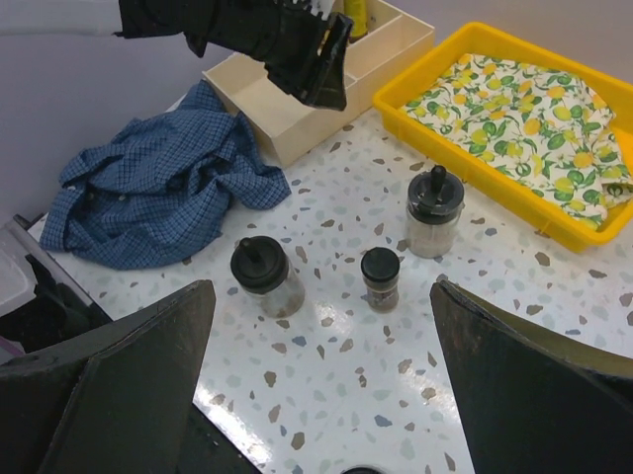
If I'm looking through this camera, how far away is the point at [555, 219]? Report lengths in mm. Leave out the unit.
456
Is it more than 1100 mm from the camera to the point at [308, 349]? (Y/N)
N.
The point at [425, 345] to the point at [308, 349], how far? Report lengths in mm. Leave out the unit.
143
